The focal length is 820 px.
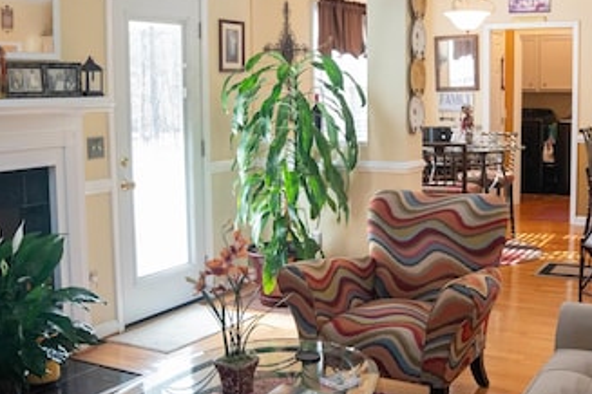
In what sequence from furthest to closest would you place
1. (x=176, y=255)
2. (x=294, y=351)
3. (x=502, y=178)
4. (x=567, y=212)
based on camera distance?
(x=567, y=212)
(x=502, y=178)
(x=176, y=255)
(x=294, y=351)

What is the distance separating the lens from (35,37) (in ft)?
14.2

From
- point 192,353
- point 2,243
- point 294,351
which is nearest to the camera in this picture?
point 294,351

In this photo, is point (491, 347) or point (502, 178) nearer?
point (491, 347)

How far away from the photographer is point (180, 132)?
5437 mm

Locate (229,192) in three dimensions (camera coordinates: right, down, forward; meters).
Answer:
(-0.47, -0.03, 5.85)

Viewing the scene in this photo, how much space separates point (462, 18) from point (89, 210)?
409 centimetres

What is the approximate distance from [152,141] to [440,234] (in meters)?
2.16

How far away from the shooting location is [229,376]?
2.62 metres

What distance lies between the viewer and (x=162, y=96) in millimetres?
5275

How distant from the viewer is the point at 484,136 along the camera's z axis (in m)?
8.10

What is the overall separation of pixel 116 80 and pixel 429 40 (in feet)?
16.0

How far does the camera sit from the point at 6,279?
367 cm

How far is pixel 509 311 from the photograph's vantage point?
517 cm

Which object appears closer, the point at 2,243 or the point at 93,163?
the point at 2,243

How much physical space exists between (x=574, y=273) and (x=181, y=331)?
3023 millimetres

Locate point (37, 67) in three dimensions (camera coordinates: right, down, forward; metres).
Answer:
(-1.33, -0.67, 4.29)

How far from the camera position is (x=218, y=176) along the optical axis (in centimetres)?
575

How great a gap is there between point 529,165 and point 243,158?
621 cm

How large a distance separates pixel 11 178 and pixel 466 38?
5.65 m

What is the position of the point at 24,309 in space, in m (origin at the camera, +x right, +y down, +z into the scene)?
(-1.17, 0.49, 3.63)

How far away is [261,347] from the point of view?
3098mm
